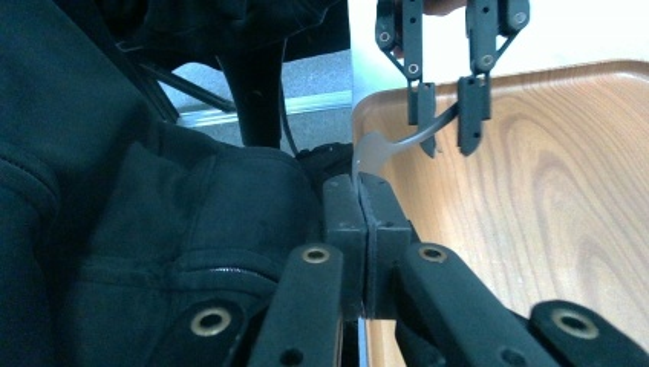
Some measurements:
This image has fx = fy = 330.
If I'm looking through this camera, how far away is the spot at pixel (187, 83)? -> The range from the camera to the spot at pixel (187, 83) is 152.7 centimeters.
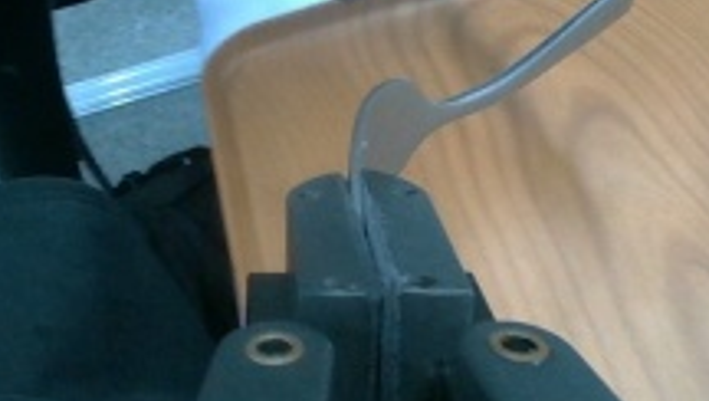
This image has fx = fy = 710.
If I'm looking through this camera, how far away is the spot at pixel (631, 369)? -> The range from the camera to the spot at pixel (631, 369) is 21.8 centimeters.
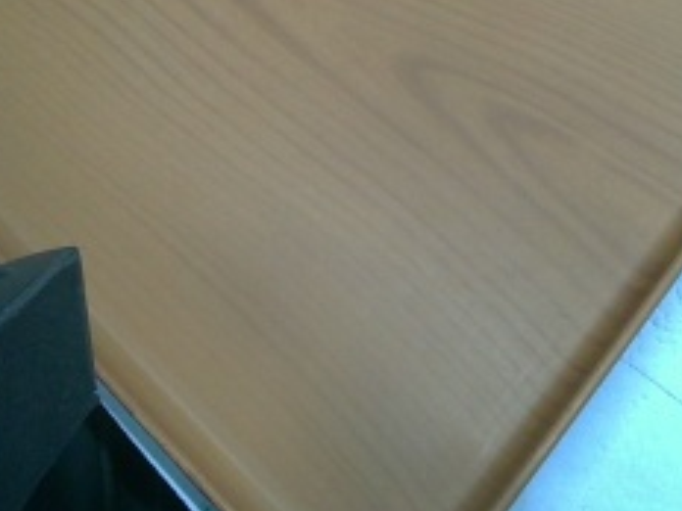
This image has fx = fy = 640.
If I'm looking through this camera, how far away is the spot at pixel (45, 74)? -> The range from the camera to the spot at pixel (45, 74) is 24.4 centimeters.
